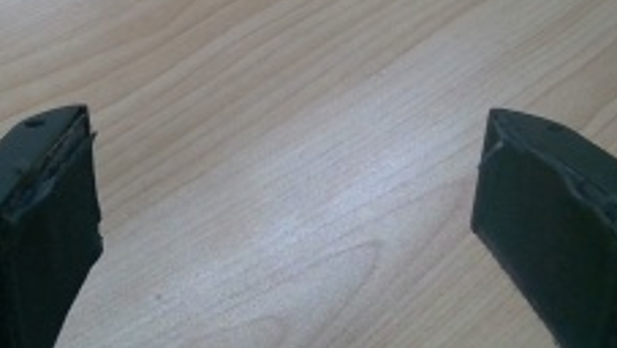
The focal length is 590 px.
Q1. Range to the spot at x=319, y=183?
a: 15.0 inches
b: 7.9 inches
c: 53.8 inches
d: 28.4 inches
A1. b

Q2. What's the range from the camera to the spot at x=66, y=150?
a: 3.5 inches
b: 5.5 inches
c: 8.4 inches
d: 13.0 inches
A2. a

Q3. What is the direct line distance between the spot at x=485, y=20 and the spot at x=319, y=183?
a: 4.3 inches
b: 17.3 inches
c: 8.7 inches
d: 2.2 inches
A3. a

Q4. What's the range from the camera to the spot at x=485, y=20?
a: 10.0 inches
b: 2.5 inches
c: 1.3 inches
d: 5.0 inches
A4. a

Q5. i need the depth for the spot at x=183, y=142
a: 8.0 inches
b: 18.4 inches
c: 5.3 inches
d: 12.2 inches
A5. a

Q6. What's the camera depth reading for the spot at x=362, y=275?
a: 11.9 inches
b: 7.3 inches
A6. b

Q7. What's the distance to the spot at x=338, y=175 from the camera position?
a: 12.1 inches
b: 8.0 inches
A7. b

